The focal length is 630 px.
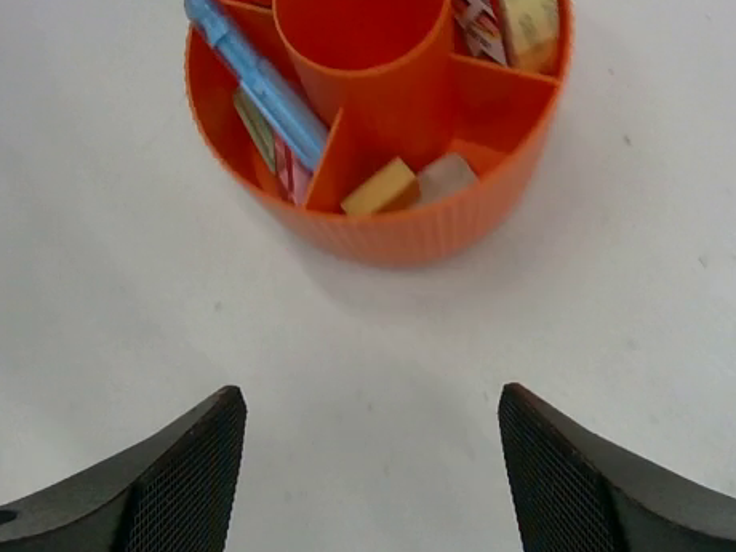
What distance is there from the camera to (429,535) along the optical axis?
0.284 m

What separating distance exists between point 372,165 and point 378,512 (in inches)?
6.27

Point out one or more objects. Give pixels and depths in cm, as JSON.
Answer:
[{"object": "orange tub", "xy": [397, 237], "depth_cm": 24.4}]

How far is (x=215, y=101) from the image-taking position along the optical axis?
0.859ft

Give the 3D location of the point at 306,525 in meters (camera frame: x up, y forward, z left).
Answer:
(-0.119, 0.293, 0.029)

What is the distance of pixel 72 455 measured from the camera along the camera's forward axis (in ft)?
1.048

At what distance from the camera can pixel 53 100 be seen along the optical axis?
372 millimetres

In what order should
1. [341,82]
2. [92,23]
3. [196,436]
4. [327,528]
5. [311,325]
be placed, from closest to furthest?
[196,436] → [341,82] → [327,528] → [311,325] → [92,23]

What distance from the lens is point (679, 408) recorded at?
0.920 feet

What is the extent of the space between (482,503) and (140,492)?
0.747ft

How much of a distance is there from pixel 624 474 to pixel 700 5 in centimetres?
31.9

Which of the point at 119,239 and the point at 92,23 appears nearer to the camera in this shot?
the point at 119,239

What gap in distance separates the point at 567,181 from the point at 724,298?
92 millimetres

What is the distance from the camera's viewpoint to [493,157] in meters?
0.294

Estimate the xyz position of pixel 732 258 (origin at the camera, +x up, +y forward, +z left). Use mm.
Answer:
(8, 293, -172)

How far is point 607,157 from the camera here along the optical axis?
1.029 feet

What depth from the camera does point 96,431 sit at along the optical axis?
1.051 feet
